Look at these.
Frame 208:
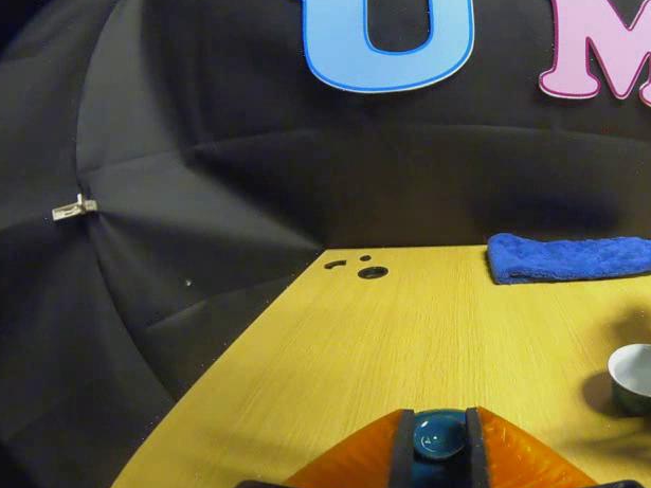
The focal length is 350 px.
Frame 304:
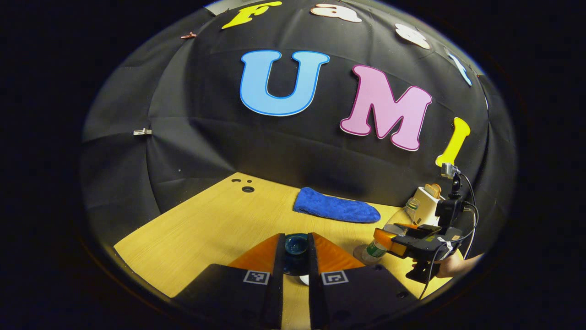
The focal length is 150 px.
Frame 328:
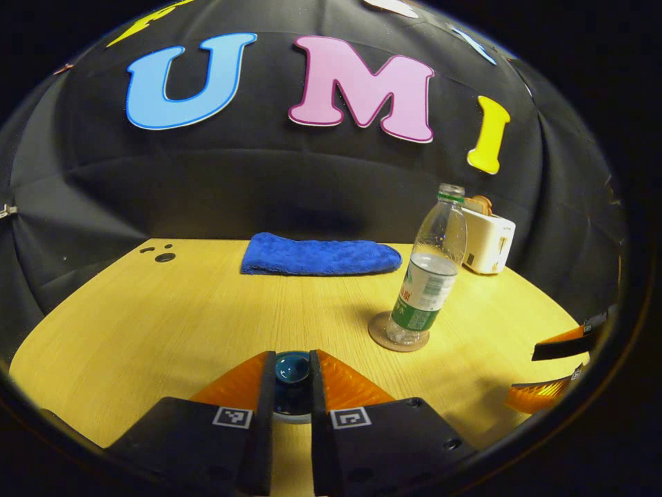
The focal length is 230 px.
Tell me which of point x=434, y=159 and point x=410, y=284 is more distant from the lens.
point x=434, y=159

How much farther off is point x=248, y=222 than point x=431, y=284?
Around 31.0 cm deeper.

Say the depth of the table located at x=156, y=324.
Depth: 23.3 cm.

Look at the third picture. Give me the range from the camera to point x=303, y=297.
Around 37.1 cm.

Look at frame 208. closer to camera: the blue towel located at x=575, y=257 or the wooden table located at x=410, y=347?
The closer one is the wooden table.

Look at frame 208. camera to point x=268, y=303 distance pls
I'd estimate 75.9 cm.

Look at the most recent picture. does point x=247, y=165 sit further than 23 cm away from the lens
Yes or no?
Yes.

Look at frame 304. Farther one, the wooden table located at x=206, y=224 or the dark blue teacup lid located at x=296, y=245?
The wooden table.

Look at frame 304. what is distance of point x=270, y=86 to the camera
Depth: 44.7 cm.

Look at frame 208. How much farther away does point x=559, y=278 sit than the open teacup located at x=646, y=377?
Around 26.8 cm deeper.

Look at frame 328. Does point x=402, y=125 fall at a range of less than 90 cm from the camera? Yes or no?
Yes.

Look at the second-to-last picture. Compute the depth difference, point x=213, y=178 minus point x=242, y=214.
Close to 26.0 cm.

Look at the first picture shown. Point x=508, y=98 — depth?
That's 46.4 cm.

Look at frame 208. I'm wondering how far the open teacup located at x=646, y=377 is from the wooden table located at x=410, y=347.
Just about 26.2 cm.

